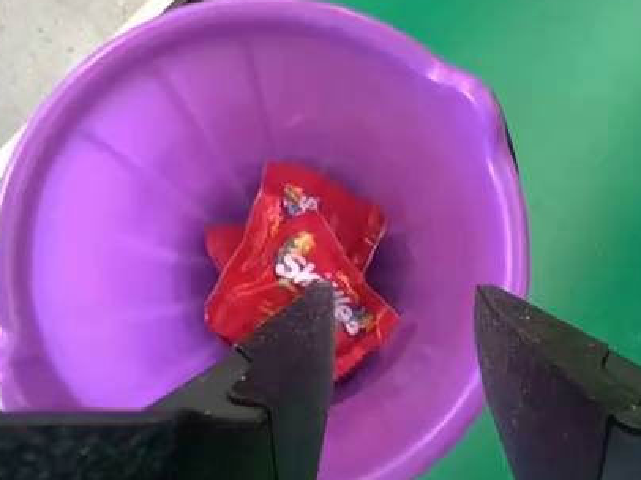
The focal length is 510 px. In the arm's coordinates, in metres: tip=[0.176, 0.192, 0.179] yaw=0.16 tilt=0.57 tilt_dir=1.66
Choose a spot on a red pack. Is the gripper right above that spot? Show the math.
Red pack: at (289, 256)
Going straight down, the gripper lands at: (371, 318)
Gap right in the picture ≈ -0.037 m
Gap up in the picture ≈ 0.028 m
Picture right, in the arm's axes = (cos(yaw), sin(yaw)) = (cos(0.16), sin(0.16)) = (0.987, 0.159)
Picture up, in the arm's axes = (-sin(yaw), cos(yaw)) = (-0.159, 0.987)
Move = gap right * picture right + gap up * picture up = -0.037 * (0.987, 0.159) + 0.028 * (-0.159, 0.987) = (-0.041, 0.022) m
New position = tip + move = (0.176, 0.192) + (-0.041, 0.022) = (0.135, 0.214) m
Length of the move = sqrt((-0.041)^2 + 0.022^2) = 0.047 m
Lined up (within 0.02 m)? 0.047 >= 0.02, so no
